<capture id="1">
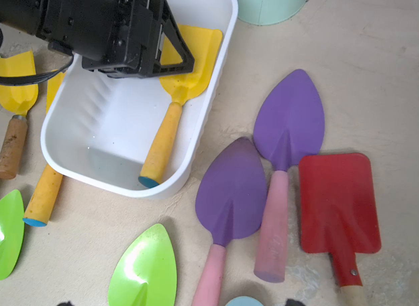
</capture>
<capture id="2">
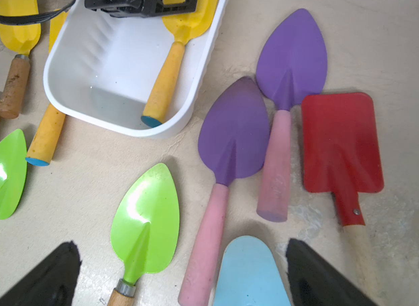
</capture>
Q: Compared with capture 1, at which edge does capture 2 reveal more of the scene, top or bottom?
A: Bottom
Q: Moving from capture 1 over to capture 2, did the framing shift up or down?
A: Down
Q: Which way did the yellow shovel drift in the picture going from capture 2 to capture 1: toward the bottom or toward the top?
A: Toward the bottom
